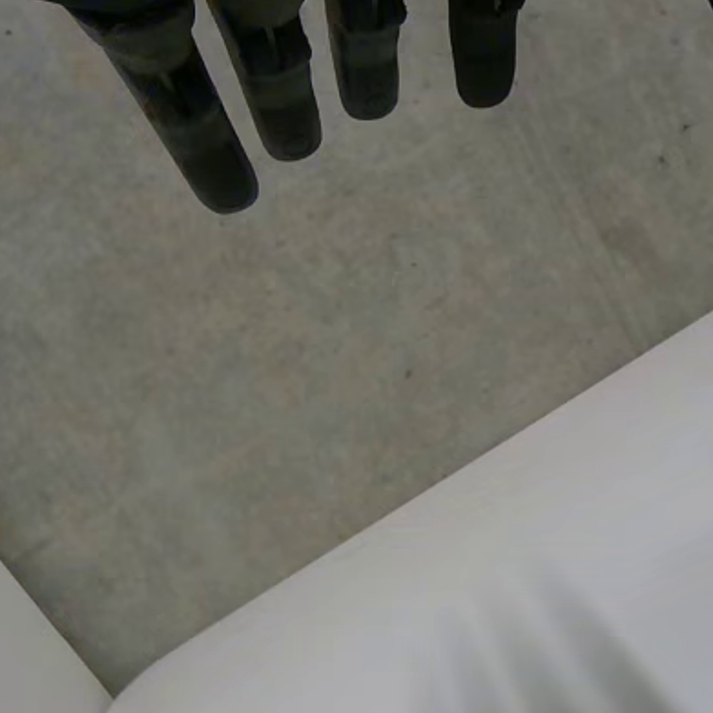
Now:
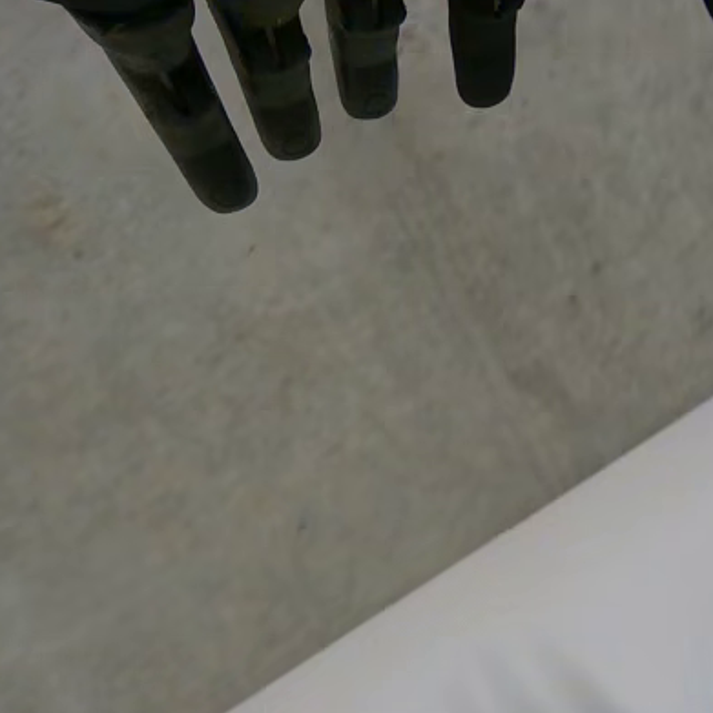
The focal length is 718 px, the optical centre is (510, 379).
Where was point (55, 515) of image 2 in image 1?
[188, 358]
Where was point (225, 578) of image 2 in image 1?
[340, 421]
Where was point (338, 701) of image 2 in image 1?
[456, 519]
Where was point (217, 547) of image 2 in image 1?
[333, 392]
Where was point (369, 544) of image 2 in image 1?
[470, 392]
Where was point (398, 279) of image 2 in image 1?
[495, 137]
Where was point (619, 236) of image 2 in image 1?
[707, 95]
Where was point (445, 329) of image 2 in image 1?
[540, 187]
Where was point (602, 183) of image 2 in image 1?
[692, 40]
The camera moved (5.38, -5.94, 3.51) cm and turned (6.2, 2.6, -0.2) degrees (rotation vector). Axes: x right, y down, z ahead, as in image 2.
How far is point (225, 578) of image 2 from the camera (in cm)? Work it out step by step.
In image 1: (340, 421)
Lens distortion: small
With the camera's turn undone = (340, 421) rotated by (-6.2, -2.6, 0.2) degrees = (303, 500)
Parallax in x = 303 - 225 = 78 px
Pixels from centre = 303 - 510 = -207 px
Depth = (focal length · move right - pixels from centre · move ahead) / parallax = (718 · 5.38 - (-207) · 3.51) / 78 = (3862.84 - (-726.57)) / 78 = 4589.41 / 78 = 58.8 cm
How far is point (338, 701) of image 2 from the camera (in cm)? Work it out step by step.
In image 1: (456, 519)
Lens distortion: small
With the camera's turn undone = (456, 519) rotated by (-6.2, -2.6, 0.2) degrees = (420, 602)
Parallax in y = 602 - 701 = -99 px
Pixels from centre = 602 - 379 = 223 px
Depth = (focal length · move down - pixels from centre · move ahead) / parallax = (718 · (-5.94) - 223 · 3.51) / (-99) = (-4264.92 - 782.73) / (-99) = -5047.65 / (-99) = 51.0 cm
